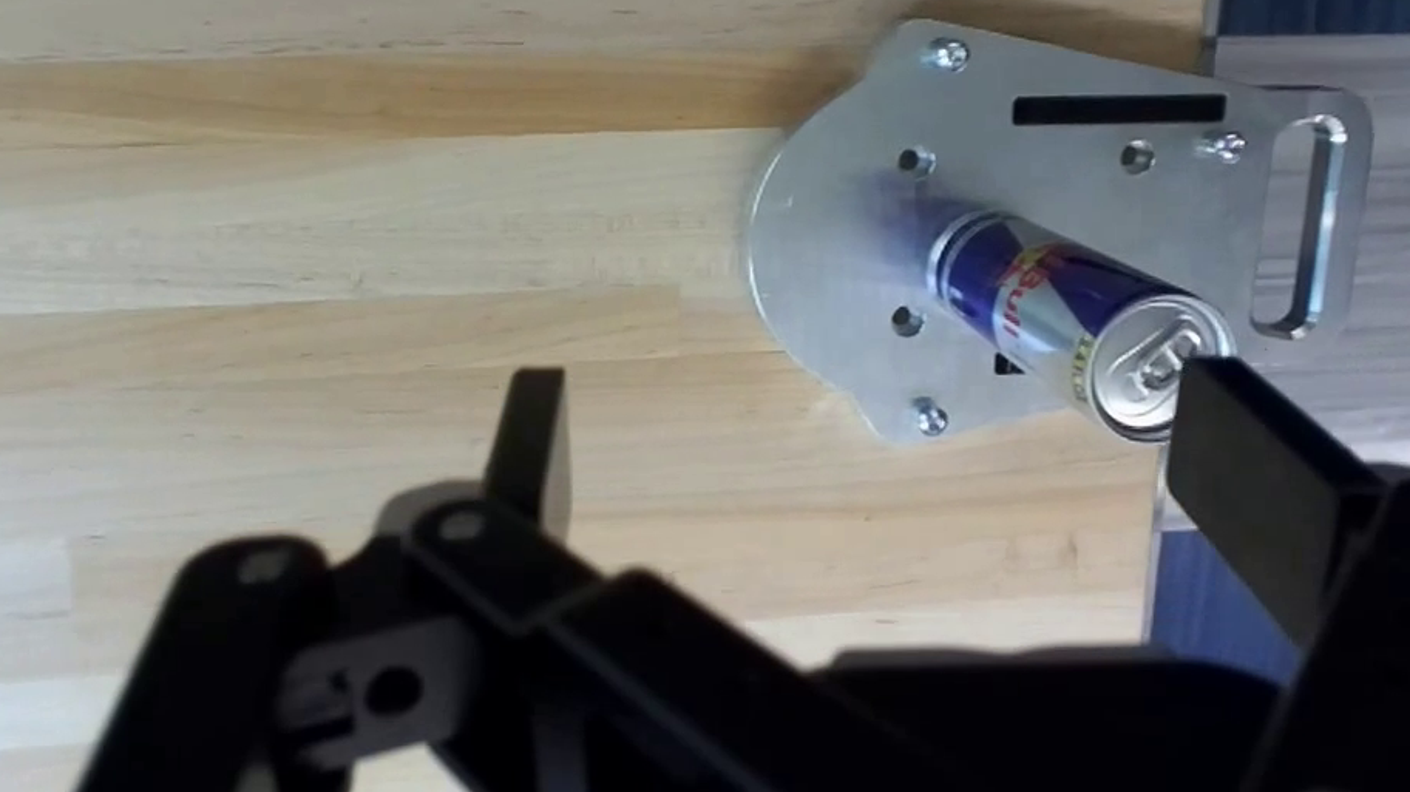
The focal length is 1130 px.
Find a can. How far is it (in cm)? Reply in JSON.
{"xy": [1083, 321], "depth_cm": 36.9}
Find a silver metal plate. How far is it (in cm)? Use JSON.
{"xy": [850, 213], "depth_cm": 47.5}
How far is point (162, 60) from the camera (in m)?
0.44
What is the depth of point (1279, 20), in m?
1.36
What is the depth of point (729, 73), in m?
0.47
